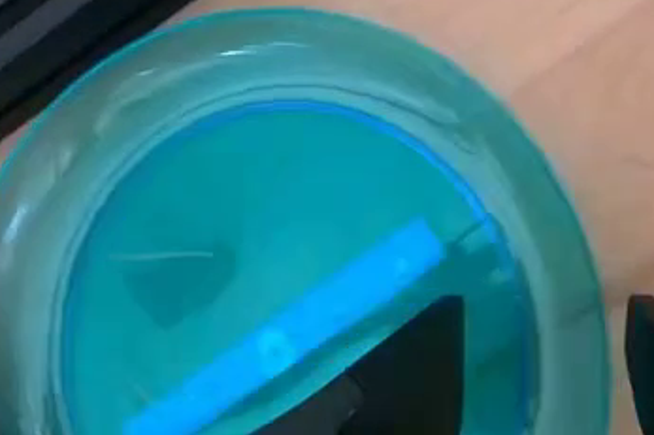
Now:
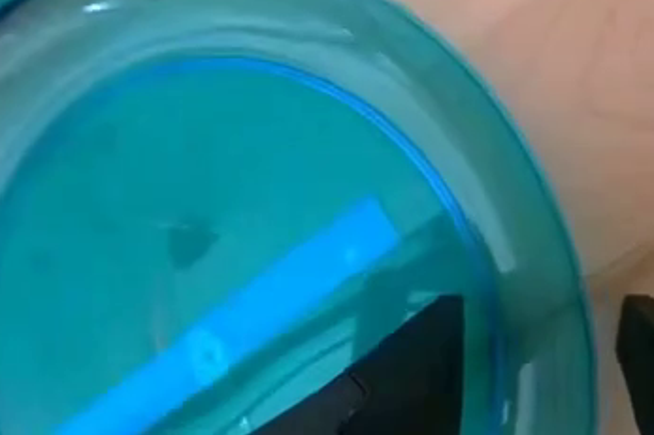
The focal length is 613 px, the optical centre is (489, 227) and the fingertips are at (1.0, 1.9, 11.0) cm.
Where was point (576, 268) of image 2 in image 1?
[596, 279]
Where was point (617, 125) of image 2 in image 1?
[628, 163]
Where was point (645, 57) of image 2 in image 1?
[648, 111]
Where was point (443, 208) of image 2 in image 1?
[482, 227]
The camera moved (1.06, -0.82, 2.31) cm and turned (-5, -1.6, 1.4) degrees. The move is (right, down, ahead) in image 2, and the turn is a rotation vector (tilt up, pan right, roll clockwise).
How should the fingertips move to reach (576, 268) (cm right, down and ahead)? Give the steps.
Match in image 1: (596, 279)
Lens distortion: small
With the camera's turn undone = (596, 279) rotated by (5, 1.6, -1.4) degrees = (614, 223)
Parallax in y = 223 − 268 = -45 px
Pixels from centre = 223 − 227 = -4 px
Depth = (focal length × move down − pixels from centre × move ahead) ÷ parallax = (613 × (-0.82) − (-4) × 2.31) ÷ (-45) = (-502.66 − (-9.24)) ÷ (-45) = -493.42 ÷ (-45) = 11.0 cm
Right of the camera = (x − centre x) × depth ÷ focal length = (576 − 489) × 11.0 ÷ 613 = 1.6 cm
Down from the camera = (y − centre y) × depth ÷ focal length = (268 − 227) × 11.0 ÷ 613 = 0.7 cm
From the fingertips = (right, down, depth) − fingertips = (1.6, 0.7, 11.0) − (1.0, 1.9, 11.0) = (0.6, -1.2, 0.0) cm
Would closing now pinch that exact spot? maybe
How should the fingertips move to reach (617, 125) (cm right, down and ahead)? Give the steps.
Match in image 1: (628, 163)
Lens distortion: small
With the camera's turn undone = (628, 163) rotated by (5, 1.6, -1.4) degrees = (646, 104)
Parallax in x = 646 − 617 = 29 px
Pixels from centre = 646 − 489 = 157 px
Depth = (focal length × move right − pixels from centre × move ahead) ÷ parallax = (613 × 1.06 − 157 × 2.31) ÷ 29 = (649.78 − 362.67) ÷ 29 = 287.11 ÷ 29 = 9.9 cm
Right of the camera = (x − centre x) × depth ÷ focal length = (617 − 489) × 9.9 ÷ 613 = 2.1 cm
Down from the camera = (y − centre y) × depth ÷ focal length = (125 − 227) × 9.9 ÷ 613 = -1.6 cm
From the fingertips = (right, down, depth) − fingertips = (2.1, -1.6, 9.9) − (1.0, 1.9, 11.0) = (1.1, -3.5, -1.1) cm
Would closing now pinch that exact spot? no
